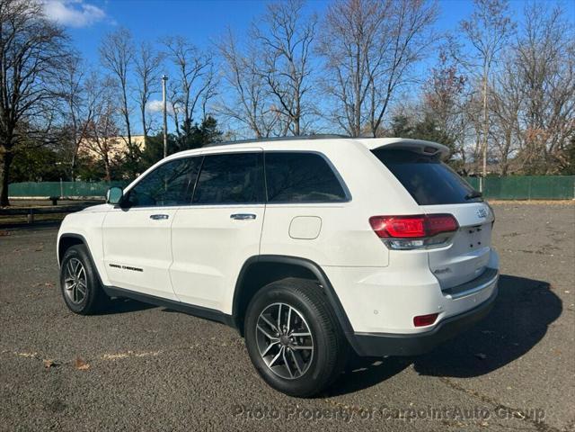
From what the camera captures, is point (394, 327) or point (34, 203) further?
point (34, 203)

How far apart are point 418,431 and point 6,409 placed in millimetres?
2787

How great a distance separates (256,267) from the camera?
3.54 m

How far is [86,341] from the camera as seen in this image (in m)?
4.48

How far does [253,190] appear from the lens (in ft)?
12.1

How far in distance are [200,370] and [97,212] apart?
2236 millimetres

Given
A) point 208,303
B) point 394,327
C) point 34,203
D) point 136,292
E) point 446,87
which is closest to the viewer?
point 394,327

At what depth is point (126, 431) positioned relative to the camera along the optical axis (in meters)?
2.94

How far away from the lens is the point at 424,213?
3.02 meters

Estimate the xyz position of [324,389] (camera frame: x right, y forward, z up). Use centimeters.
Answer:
(27, 329, -124)

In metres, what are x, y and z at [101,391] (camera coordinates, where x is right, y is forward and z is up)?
(-1.39, 3.46, -1.32)

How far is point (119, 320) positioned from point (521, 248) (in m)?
8.36

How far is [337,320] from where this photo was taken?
3.16m

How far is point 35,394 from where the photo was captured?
3406 mm

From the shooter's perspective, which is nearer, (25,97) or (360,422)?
(360,422)

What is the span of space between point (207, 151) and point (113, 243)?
1.50 m

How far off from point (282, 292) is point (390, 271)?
2.67ft

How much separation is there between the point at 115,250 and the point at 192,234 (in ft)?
4.21

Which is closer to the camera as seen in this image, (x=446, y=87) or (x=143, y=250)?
(x=143, y=250)

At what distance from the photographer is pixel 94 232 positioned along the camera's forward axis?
4996 mm

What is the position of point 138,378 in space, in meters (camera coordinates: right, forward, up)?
(-1.19, 3.68, -1.30)

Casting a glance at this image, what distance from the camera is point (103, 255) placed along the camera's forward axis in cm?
490

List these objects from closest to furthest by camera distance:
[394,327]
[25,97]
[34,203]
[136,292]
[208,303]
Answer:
[394,327]
[208,303]
[136,292]
[25,97]
[34,203]
